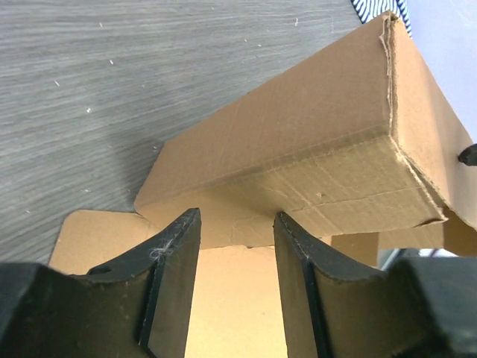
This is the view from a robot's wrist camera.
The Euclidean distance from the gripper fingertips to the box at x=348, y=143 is 7.2 cm.
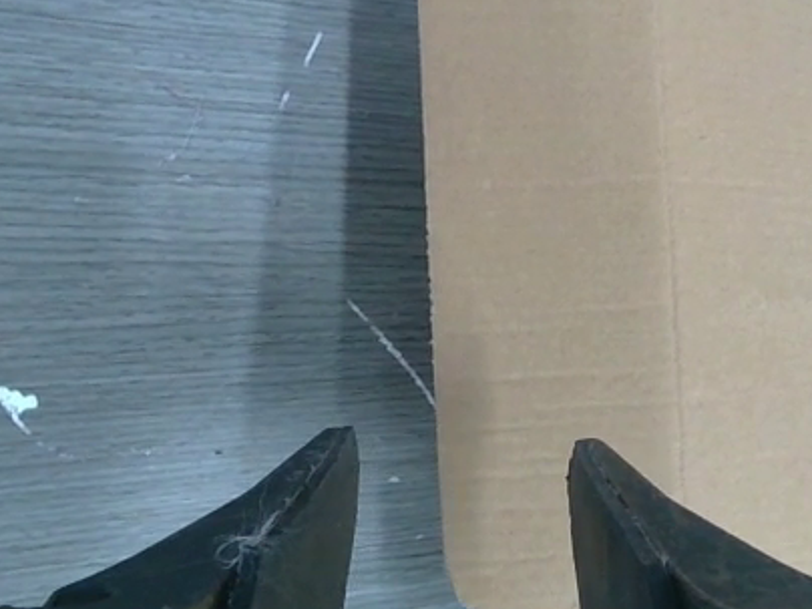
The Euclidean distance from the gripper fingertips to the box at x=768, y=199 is 10.9 cm.
